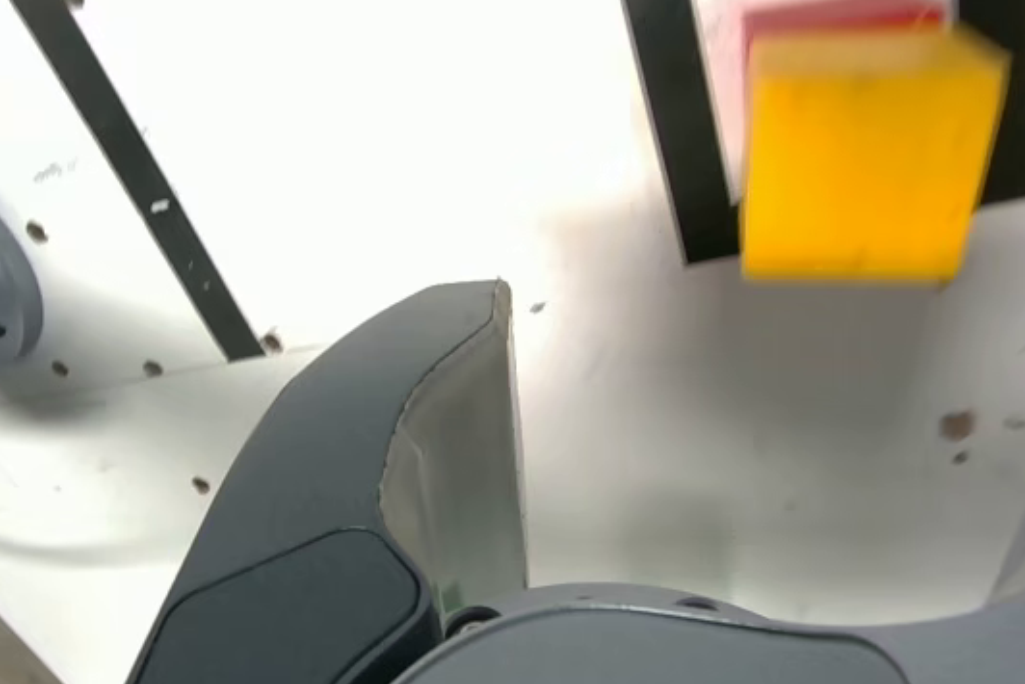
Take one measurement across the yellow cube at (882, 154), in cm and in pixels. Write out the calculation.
True size ≈ 4.0 cm
Opposite edges: (750, 154), (989, 154)
Size in pixels = 989 - 750 = 239 px
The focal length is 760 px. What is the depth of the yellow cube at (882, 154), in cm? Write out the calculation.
Distance from the camera = focal length * true size / size in pixels = 760 * 4.0 / 239 = 12.7 cm
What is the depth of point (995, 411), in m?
0.25
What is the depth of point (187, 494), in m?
0.37
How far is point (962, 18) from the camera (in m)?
0.19
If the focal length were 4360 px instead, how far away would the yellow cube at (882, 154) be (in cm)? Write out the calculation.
Distance from the camera = focal length * true size / size in pixels = 4360 * 4.0 / 239 = 73.0 cm
